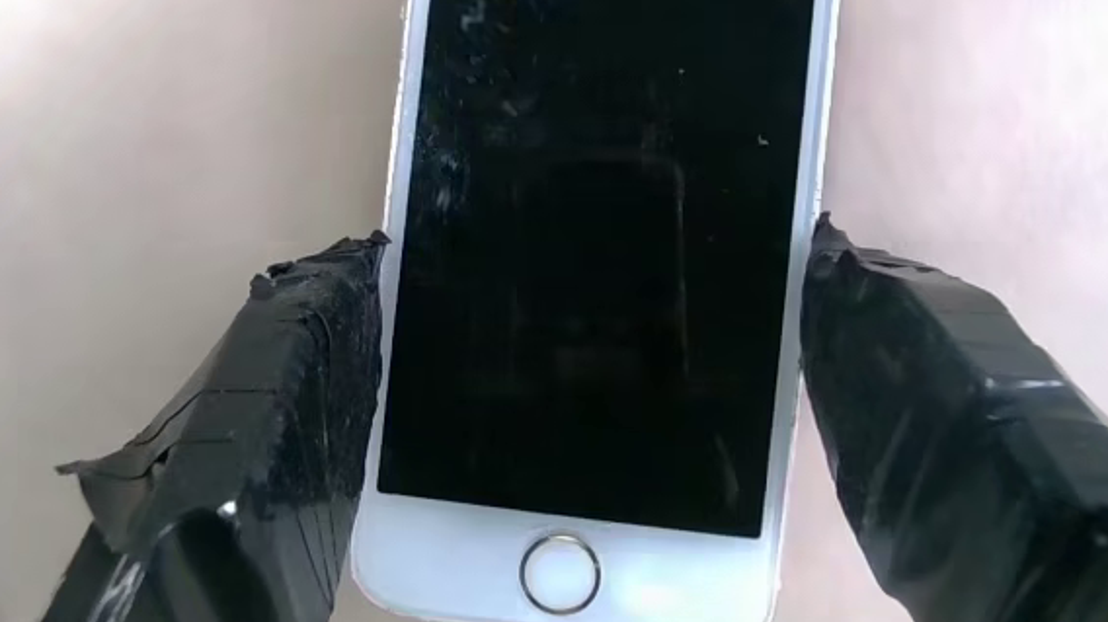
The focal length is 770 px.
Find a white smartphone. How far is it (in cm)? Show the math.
Location: (615, 104)
Edges: (391, 159), (815, 205)
Apparent size = sqrt((815 - 391)^2 + (205 - 159)^2) = 426 px
Actual size ≈ 5.4 cm
Depth = focal length * actual size / apparent size = 770 * 5.4 / 426 = 9.8 cm
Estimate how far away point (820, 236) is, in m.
0.10
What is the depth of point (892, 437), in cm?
7.2
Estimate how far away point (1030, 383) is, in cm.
6.2
